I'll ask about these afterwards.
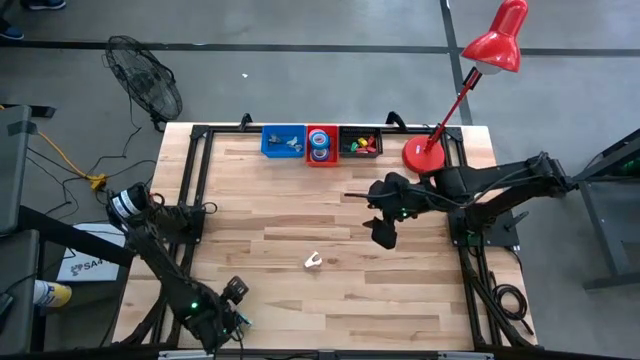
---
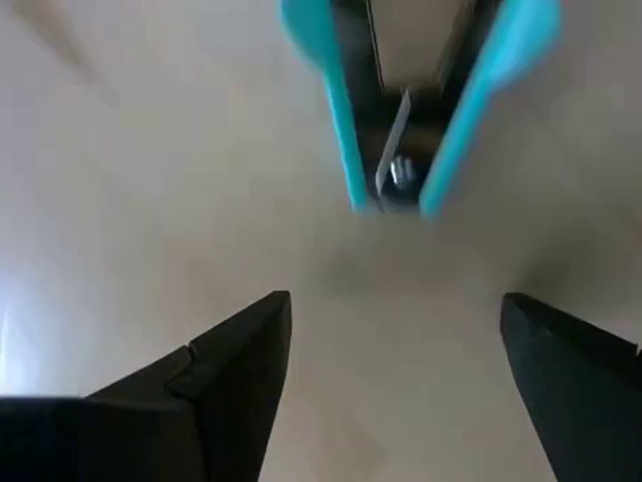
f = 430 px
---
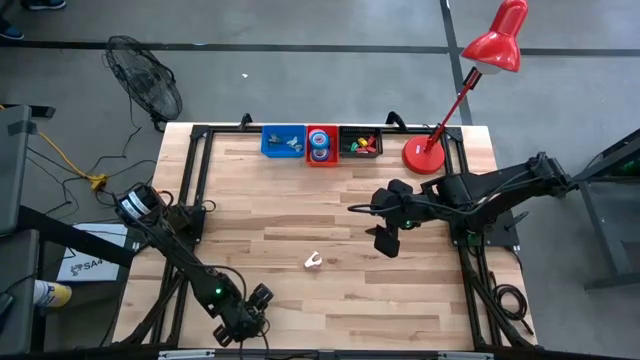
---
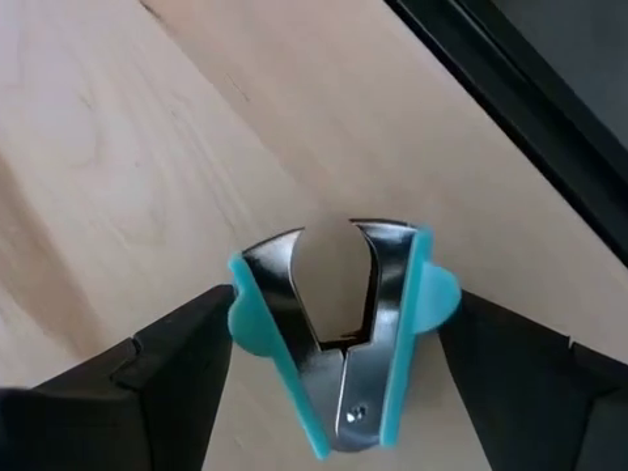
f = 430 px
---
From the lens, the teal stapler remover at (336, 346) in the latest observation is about 10.1 centimeters away.
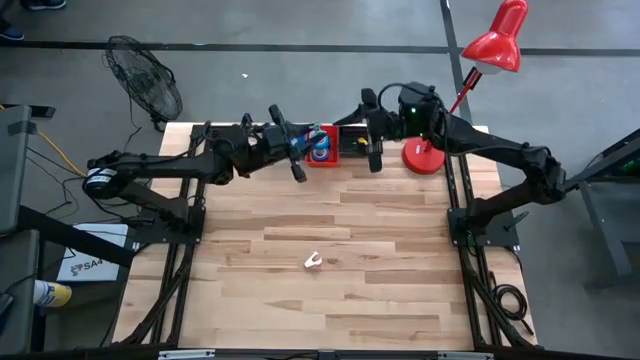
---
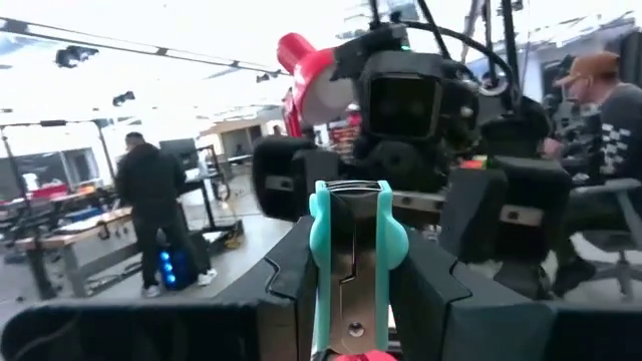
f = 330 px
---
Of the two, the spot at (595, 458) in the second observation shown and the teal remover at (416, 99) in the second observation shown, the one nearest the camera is the spot at (595, 458) in the second observation shown.
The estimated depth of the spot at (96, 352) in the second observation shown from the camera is 14.1 centimeters.
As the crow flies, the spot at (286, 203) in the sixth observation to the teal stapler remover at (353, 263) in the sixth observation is 14.0 centimeters.
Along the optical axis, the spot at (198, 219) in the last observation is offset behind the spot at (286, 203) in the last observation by 428.0 centimeters.
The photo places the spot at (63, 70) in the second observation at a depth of 12.0 centimeters.
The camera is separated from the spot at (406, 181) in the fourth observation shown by 12.0 centimeters.
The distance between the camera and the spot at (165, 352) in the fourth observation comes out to 6.9 centimeters.
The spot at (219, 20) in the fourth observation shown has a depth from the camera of 12.0 centimeters.
